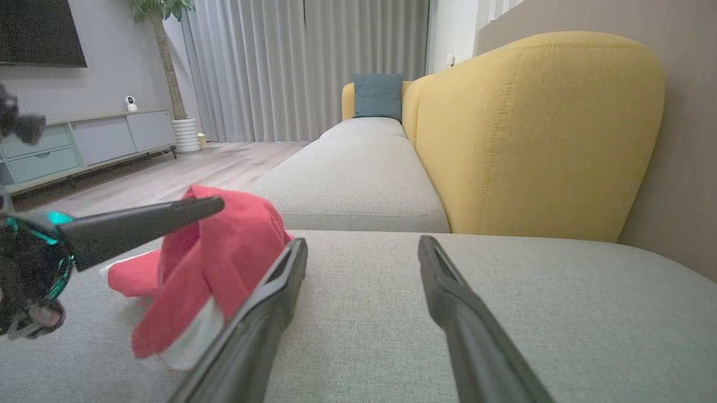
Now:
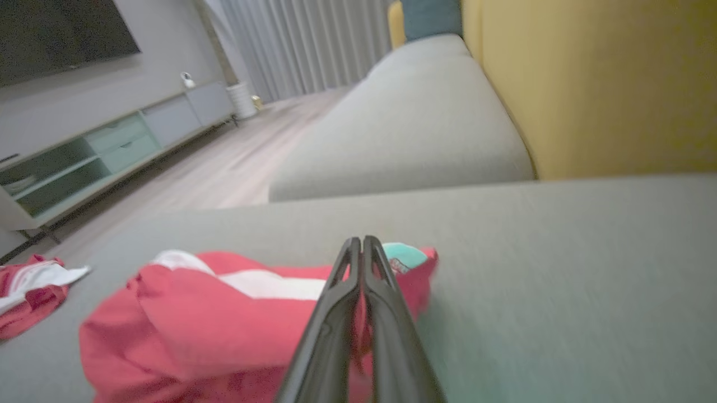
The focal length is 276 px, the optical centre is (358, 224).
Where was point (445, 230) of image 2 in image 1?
[386, 256]
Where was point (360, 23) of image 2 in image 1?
[316, 92]
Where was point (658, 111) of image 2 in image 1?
[530, 194]
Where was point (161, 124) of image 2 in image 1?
[90, 141]
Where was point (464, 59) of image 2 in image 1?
[402, 139]
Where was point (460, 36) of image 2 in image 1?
[400, 121]
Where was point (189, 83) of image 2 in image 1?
[132, 107]
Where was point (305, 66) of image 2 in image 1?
[258, 117]
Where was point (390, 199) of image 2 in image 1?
[342, 233]
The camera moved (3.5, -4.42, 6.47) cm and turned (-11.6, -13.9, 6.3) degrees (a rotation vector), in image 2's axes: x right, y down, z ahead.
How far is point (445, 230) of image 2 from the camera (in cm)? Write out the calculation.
In image 1: (386, 256)
Lens distortion: small
With the camera's turn undone = (386, 256) rotated by (11.6, 13.9, -6.3) degrees = (457, 193)
Disparity in y = 193 - 230 = -37 px
Pixels from centre = 193 - 224 = -31 px
Depth = (focal length * move down - pixels from centre * move ahead) / disparity = (276 * (-4.42) - (-31) * 6.47) / (-37) = (-1219.92 - (-200.57)) / (-37) = -1019.35 / (-37) = 27.6 cm
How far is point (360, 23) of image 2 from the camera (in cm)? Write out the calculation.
In image 1: (316, 92)
Lens distortion: small
With the camera's turn undone = (316, 92) rotated by (11.6, 13.9, -6.3) degrees = (363, 20)
Disparity in x = 363 - 360 = 3 px, too small to triangulate
Depth by eye ~ 308.2 cm
